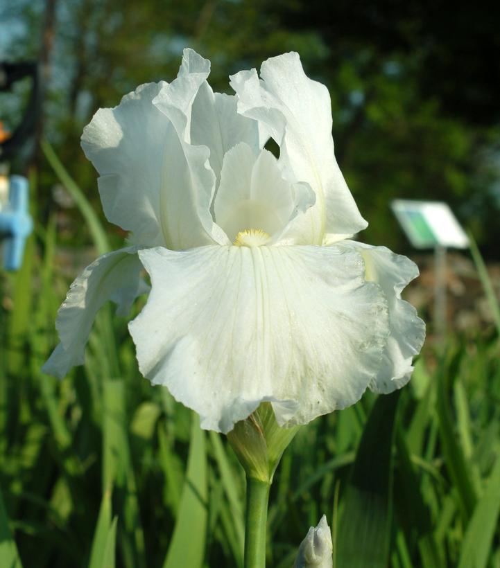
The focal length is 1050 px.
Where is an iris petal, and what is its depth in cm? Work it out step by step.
Location: (260, 331)
Endpoints: (129, 325), (387, 333)
Span in pixels = sqrt((387 - 129)**2 + (333 - 325)**2) = 258 px
Real span ~ 8.7 cm
Depth = focal length * real span / span in pixels = 1050 * 8.7 / 258 = 35.4 cm
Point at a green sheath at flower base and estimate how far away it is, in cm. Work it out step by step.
Location: (261, 442)
Endpoints: (256, 478), (265, 402)
Span in pixels = sqrt((265 - 256)**2 + (478 - 402)**2) = 77 px
Real span ~ 2.7 cm
Depth = focal length * real span / span in pixels = 1050 * 2.7 / 77 = 36.8 cm
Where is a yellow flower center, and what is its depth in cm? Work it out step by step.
Location: (251, 237)
Endpoints: (234, 240), (270, 235)
Span in pixels = sqrt((270 - 234)**2 + (240 - 235)**2) = 36 px
Real span ~ 1.3 cm
Depth = focal length * real span / span in pixels = 1050 * 1.3 / 36 = 37.9 cm
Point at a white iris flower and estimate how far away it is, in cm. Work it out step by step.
Location: (241, 251)
Endpoints: (150, 85), (327, 412)
Span in pixels = sqrt((327 - 150)**2 + (412 - 85)**2) = 372 px
Real span ~ 13.9 cm
Depth = focal length * real span / span in pixels = 1050 * 13.9 / 372 = 39.2 cm
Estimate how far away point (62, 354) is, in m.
0.406
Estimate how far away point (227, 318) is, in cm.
35.0
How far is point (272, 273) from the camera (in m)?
0.362
